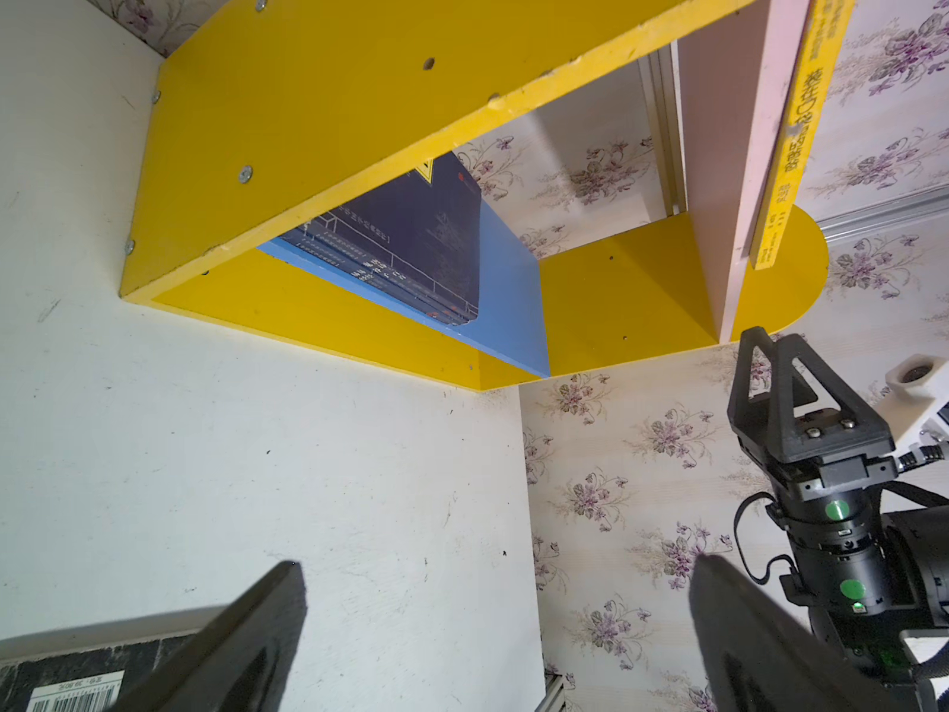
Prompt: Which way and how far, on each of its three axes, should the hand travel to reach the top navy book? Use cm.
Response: left 6.5 cm, up 3.4 cm, forward 25.6 cm

